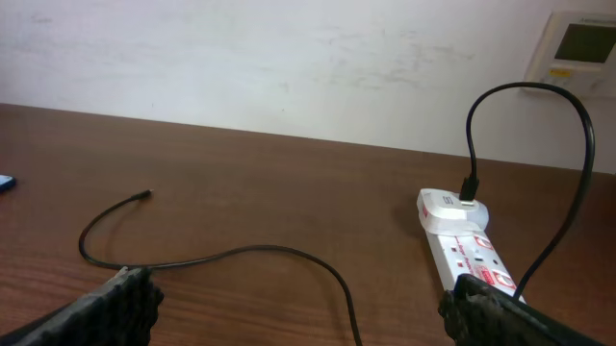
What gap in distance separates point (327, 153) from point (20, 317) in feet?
1.485

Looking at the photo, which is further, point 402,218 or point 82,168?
point 82,168

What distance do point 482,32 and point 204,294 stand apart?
56.2 centimetres

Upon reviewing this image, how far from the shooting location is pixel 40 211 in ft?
1.211

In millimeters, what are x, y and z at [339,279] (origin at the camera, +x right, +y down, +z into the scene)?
(35, 109, 317)

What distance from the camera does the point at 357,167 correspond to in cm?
53.9

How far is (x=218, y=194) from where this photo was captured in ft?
1.421

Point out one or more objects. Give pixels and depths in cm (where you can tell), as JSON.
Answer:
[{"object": "white wall", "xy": [289, 58], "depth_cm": 56.1}, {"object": "small control panel", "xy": [582, 43], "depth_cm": 49.0}, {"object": "cable", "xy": [252, 248]}]

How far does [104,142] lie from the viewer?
541 millimetres

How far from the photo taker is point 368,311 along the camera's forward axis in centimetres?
28.9

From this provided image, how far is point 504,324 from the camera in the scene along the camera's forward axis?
0.230 ft

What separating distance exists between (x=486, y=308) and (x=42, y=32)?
2.607ft

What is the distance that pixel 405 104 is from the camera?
581 mm

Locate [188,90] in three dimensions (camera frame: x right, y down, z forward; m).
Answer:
(-0.229, -0.159, 0.610)

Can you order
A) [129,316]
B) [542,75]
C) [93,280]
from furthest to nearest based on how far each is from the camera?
1. [542,75]
2. [93,280]
3. [129,316]

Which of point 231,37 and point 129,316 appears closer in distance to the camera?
point 129,316

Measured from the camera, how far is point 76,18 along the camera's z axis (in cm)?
56.4

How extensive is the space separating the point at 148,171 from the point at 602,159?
0.807m
